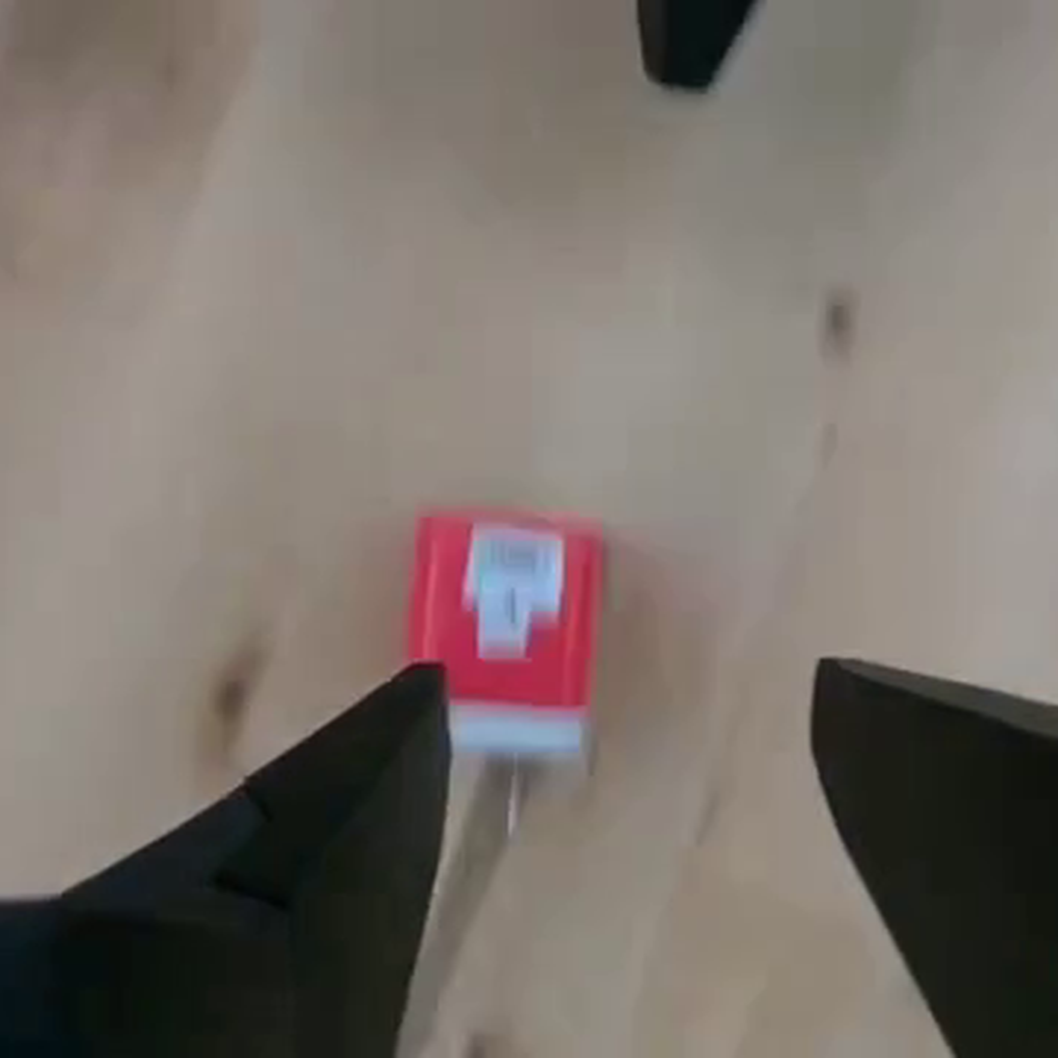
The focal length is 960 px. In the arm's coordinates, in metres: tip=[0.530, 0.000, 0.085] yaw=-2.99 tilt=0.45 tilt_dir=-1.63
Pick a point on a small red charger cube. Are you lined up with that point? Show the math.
Small red charger cube: at (509, 568)
Spot straight below the gripper: (570, 671)
Offset right in the picture: about -0.011 m
Offset up in the picture: about 0.017 m
Picture right, in the arm's axes = (cos(yaw), sin(yaw)) = (cos(-2.99), sin(-2.99)) = (-0.989, -0.151)
Picture up, in the arm's axes = (-sin(yaw), cos(yaw)) = (0.151, -0.989)
Move = offset right * picture right + offset up * picture up = -0.011 * (-0.989, -0.151) + 0.017 * (0.151, -0.989) = (0.013, -0.015) m
Target = tip + move = (0.530, 0.000) + (0.013, -0.015) = (0.543, -0.015) m
Distance to move = sqrt(0.013^2 + (-0.015)^2) = 0.01985 m
Lined up (within 0.02 m)? 0.01985 < 0.02, so yes
